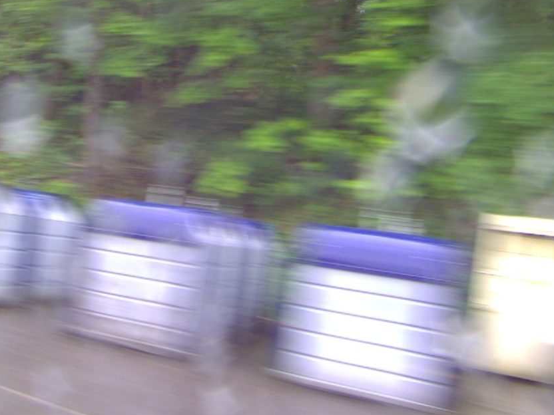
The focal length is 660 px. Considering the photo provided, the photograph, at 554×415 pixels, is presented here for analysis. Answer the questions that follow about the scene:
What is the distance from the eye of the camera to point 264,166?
1686 centimetres

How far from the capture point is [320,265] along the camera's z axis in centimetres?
686

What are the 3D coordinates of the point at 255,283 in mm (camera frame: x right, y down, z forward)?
(-332, 1058, 9449)

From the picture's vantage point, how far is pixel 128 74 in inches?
519

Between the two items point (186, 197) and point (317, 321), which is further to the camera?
point (186, 197)

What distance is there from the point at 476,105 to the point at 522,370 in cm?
430

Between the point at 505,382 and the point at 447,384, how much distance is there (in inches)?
83.6

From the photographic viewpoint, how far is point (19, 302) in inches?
356

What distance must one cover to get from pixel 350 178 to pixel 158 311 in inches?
292

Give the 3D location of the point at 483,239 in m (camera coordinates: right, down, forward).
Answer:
(3.99, 0.62, 13.54)

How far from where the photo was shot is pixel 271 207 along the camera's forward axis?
15.5m

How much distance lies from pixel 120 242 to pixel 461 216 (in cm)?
866

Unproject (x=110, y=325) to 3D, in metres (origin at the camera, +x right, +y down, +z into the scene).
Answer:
(-1.93, 1.32, 7.41)

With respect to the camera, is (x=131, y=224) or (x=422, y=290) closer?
(x=422, y=290)

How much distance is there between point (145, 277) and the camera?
7365 millimetres

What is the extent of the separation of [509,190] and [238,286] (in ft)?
17.1

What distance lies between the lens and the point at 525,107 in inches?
440

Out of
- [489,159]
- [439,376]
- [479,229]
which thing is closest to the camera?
[439,376]

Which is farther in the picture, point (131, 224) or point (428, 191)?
point (428, 191)

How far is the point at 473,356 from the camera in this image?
440 inches

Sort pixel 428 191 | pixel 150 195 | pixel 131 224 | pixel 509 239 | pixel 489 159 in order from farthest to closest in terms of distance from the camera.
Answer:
pixel 150 195
pixel 428 191
pixel 489 159
pixel 509 239
pixel 131 224

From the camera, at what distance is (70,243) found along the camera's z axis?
1002 cm

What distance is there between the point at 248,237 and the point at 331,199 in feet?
22.0
